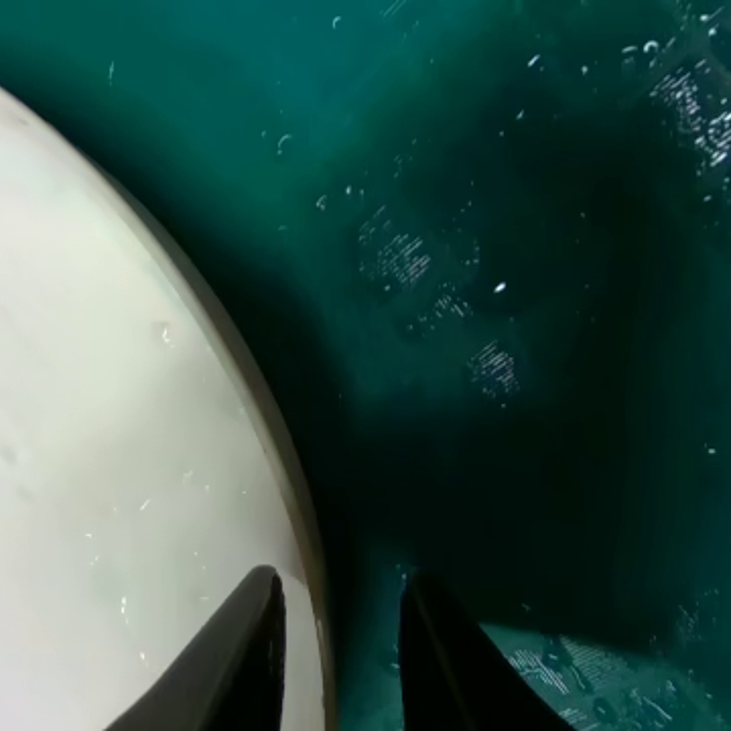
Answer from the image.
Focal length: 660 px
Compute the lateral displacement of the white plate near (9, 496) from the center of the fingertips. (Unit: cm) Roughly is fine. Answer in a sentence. The side offset from the fingertips to the white plate near (9, 496) works out to 6 cm to the left.
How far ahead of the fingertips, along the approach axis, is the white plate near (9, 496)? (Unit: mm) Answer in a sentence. The approach depth from the fingertips to the white plate near (9, 496) is about 27 mm.
